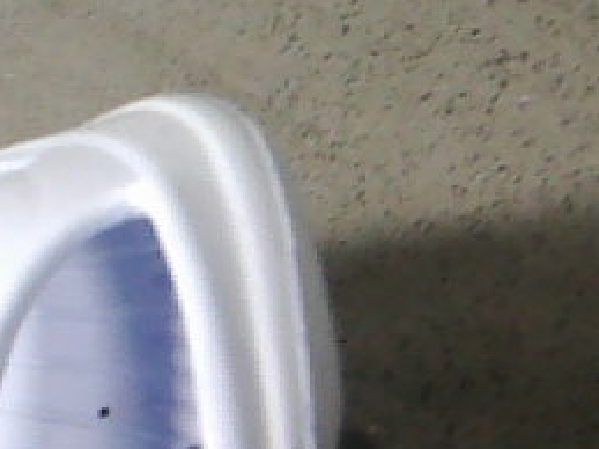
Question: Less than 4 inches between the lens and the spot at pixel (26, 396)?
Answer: no

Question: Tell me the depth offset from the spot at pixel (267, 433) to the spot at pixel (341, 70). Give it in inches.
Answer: around 11.4 inches

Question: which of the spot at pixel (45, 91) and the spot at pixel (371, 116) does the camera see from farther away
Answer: the spot at pixel (45, 91)

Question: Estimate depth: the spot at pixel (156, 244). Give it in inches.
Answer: around 5.5 inches

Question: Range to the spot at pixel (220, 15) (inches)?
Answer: around 18.3 inches

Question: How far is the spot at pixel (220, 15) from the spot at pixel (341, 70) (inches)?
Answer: around 3.8 inches

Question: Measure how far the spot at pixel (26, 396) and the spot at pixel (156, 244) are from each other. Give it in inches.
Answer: around 1.4 inches

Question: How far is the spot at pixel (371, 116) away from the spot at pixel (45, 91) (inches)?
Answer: around 9.9 inches

